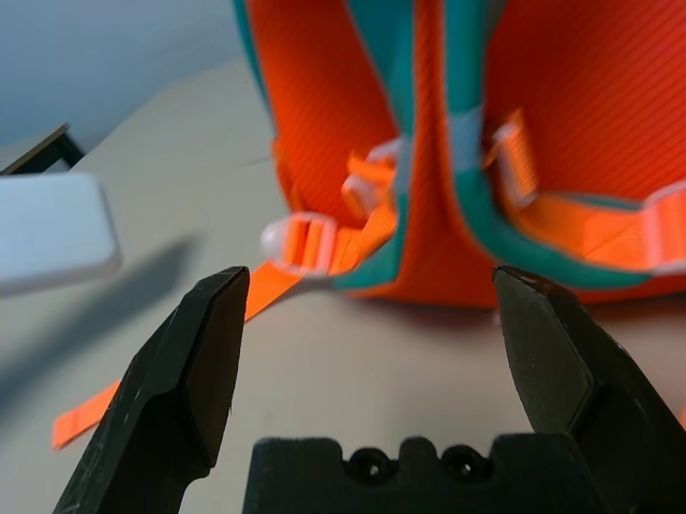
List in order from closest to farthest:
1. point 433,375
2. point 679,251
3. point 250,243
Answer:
1. point 679,251
2. point 433,375
3. point 250,243

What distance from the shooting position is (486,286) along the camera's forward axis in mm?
203

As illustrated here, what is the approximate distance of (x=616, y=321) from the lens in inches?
8.36

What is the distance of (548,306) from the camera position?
0.095 m

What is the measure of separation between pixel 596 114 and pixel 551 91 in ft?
0.063

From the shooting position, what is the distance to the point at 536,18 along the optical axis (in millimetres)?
147

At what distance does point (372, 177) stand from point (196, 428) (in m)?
0.124

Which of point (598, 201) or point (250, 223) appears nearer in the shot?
point (598, 201)

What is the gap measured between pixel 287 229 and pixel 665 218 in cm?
16.7

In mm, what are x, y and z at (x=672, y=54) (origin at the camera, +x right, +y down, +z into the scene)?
(118, -71, 146)

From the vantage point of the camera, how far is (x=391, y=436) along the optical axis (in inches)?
8.28

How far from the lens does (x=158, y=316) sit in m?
0.362

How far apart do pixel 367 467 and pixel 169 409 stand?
0.122ft

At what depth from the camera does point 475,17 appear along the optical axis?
120 mm

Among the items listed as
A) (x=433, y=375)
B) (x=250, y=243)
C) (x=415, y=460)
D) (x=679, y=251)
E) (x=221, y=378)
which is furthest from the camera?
(x=250, y=243)

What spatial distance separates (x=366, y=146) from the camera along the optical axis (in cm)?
19.8

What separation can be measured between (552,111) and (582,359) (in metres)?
0.119

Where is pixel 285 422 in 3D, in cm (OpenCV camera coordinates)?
(-2.9, 9.4, 23.8)

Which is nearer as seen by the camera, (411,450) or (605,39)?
(411,450)

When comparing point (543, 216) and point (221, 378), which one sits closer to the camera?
point (221, 378)

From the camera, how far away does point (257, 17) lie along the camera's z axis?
18.8 centimetres

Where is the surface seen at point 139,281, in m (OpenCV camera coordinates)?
(-0.196, 0.024, 0.421)

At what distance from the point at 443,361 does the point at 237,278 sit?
0.156m
